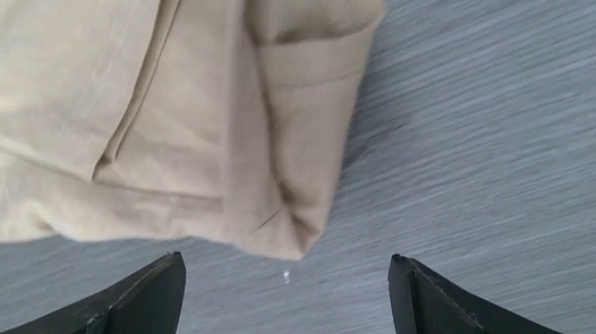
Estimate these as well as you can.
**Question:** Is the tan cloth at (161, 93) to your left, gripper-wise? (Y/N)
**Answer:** Y.

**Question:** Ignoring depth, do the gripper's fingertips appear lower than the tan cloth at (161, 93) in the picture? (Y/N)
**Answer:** Y.

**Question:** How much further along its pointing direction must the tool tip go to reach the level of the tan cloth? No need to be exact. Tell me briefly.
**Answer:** 9cm.

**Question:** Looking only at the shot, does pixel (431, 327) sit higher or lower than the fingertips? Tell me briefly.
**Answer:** In the shot, pixel (431, 327) appears lower than the fingertips.

